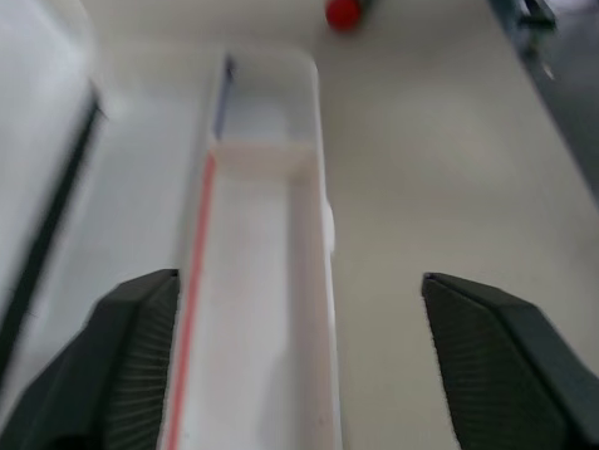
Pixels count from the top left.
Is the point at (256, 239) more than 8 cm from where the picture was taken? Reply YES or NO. YES
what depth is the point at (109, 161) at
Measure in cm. 17.5 cm
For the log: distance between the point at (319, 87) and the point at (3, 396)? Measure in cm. 16.0 cm
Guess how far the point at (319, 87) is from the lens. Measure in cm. 21.1 cm
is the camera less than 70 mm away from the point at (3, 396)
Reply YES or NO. NO
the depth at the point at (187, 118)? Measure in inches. 7.7 in
